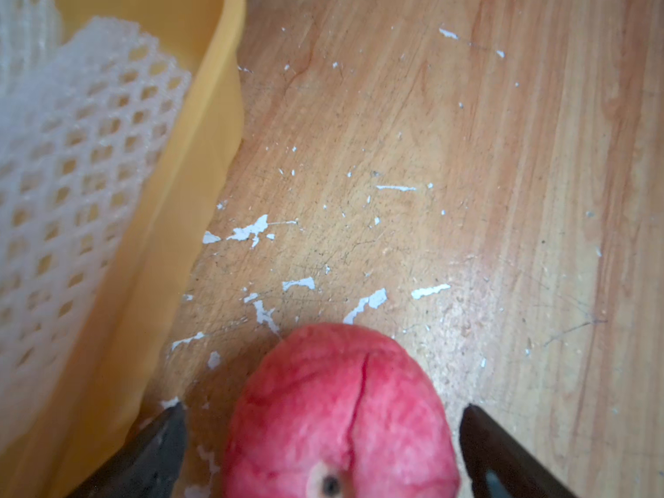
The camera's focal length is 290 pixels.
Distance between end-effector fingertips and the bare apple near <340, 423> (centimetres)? 3.3 cm
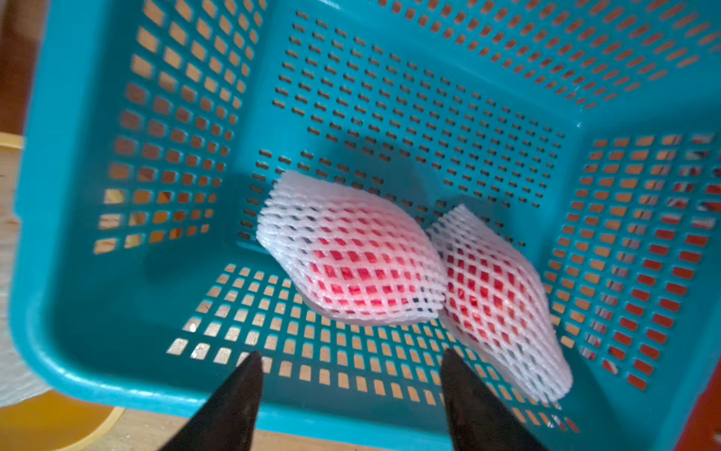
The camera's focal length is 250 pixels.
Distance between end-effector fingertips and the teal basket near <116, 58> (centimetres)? 14.2 cm
